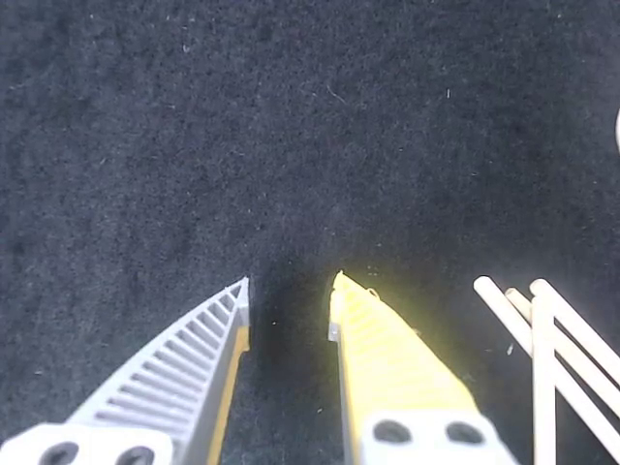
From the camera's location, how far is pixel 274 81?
13.6 centimetres

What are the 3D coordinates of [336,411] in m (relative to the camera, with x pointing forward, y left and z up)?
(0.136, -0.012, -0.057)

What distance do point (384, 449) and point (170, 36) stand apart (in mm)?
125

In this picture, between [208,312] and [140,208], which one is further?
[140,208]

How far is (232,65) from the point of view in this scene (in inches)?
5.33

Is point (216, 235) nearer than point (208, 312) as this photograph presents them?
No

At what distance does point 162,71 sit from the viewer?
0.440ft

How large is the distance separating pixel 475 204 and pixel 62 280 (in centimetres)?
12.8

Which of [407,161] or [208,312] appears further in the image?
[407,161]

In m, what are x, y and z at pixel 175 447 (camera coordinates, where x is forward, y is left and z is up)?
(0.070, 0.019, -0.035)

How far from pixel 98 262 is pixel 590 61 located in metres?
0.17

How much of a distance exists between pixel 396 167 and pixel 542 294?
2.33 inches

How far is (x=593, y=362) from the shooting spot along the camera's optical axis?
5.50 inches

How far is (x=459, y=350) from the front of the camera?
13.8 cm

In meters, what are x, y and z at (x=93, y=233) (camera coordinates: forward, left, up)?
(0.132, 0.061, -0.002)

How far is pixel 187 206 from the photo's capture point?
0.13m

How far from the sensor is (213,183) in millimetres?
135

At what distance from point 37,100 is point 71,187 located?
28 millimetres

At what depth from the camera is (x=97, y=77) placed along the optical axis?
0.13 meters

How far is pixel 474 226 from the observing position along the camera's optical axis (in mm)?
139

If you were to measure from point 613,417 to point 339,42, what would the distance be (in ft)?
0.48
